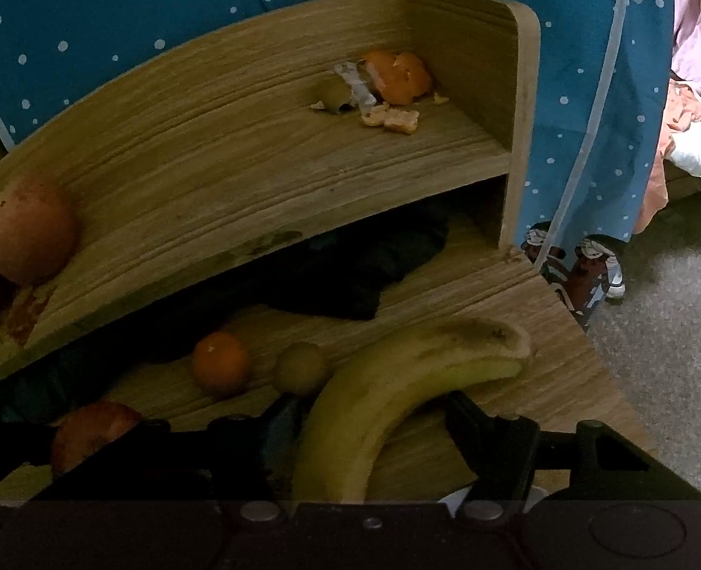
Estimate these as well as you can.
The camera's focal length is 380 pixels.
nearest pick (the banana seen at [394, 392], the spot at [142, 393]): the banana seen at [394, 392]
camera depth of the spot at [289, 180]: 17 cm
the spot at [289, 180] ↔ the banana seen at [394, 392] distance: 11 cm
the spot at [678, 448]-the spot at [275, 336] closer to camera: the spot at [275, 336]
